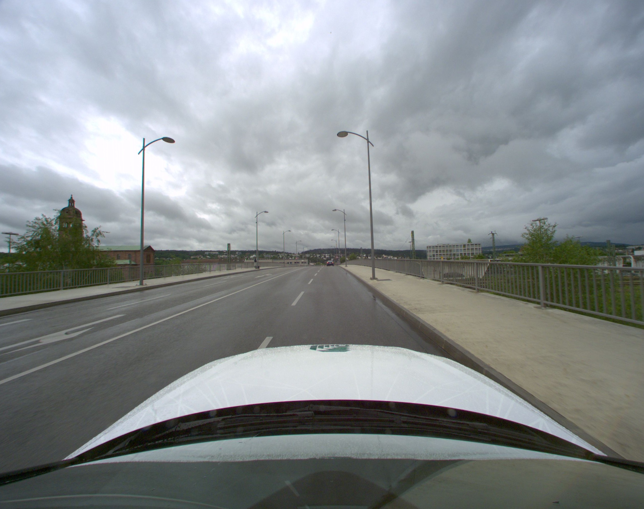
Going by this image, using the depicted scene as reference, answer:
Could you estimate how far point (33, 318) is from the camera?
522cm

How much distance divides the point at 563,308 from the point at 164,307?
15.7 m

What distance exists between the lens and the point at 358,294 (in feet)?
26.3

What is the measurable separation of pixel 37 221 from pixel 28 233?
1.08m

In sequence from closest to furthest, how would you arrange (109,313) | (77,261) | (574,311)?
(109,313) → (574,311) → (77,261)

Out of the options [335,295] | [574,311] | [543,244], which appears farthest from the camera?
[543,244]

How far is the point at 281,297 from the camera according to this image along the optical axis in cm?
748

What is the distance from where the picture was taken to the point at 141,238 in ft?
45.8

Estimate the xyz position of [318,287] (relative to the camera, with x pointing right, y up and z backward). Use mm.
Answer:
(-340, -1469, -10491)

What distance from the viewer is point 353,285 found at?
10.8 metres

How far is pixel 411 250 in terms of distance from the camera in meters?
60.0

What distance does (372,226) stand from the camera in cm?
1390

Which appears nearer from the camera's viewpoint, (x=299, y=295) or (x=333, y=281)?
(x=299, y=295)

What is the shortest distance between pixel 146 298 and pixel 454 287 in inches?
403

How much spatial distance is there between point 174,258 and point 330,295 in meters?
35.1

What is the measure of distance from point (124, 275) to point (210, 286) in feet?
26.2

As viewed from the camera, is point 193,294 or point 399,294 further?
point 193,294

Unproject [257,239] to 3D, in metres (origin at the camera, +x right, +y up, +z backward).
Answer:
(-10.49, 2.02, -36.49)

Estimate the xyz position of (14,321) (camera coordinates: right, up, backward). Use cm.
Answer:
(-644, -140, -498)

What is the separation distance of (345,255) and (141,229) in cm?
2613

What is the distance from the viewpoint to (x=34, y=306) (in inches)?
283

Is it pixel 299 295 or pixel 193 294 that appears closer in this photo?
pixel 299 295

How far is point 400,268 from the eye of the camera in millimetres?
16625
